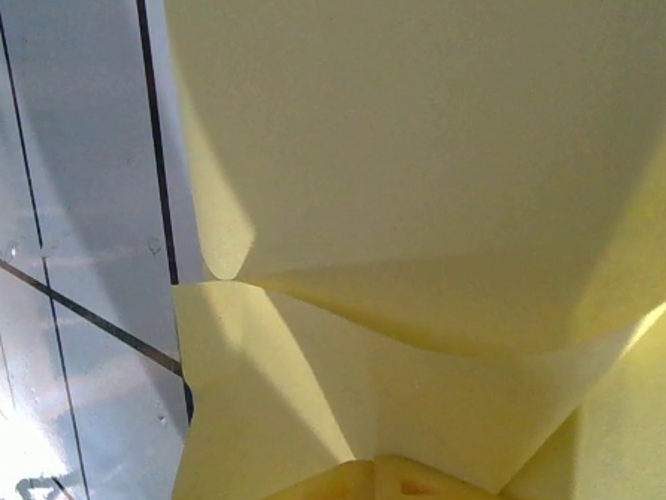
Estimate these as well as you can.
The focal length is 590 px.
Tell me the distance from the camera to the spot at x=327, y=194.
0.090 m.
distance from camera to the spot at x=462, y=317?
0.075 m.
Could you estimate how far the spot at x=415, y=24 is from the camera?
0.072 m.
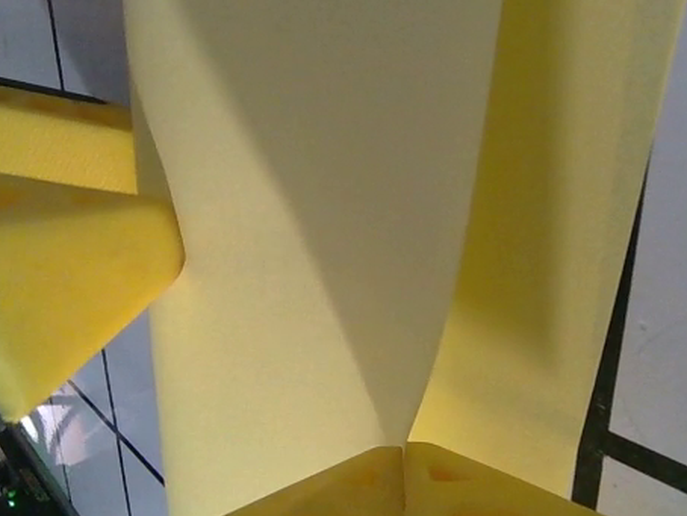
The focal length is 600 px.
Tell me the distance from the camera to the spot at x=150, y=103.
0.125 m.
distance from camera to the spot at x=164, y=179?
0.125 m.
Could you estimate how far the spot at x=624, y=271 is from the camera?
0.072 m.
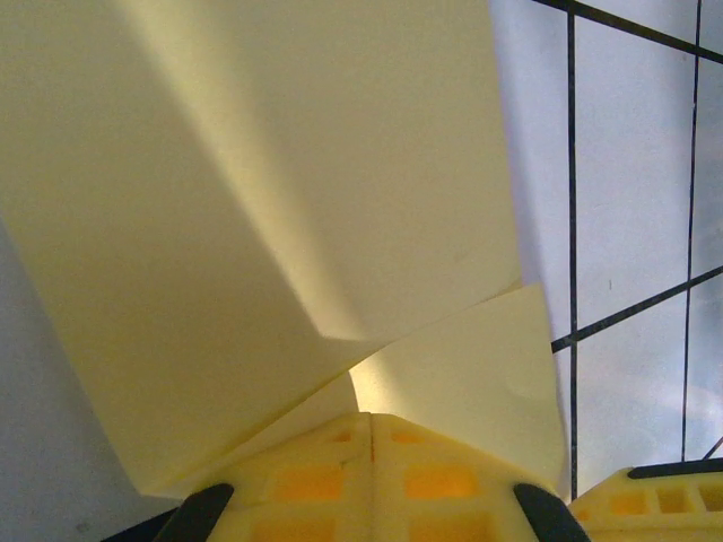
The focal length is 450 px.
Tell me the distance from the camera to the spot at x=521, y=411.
0.130 m.
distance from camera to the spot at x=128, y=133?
0.065 m.
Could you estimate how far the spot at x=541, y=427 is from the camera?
0.137 m.
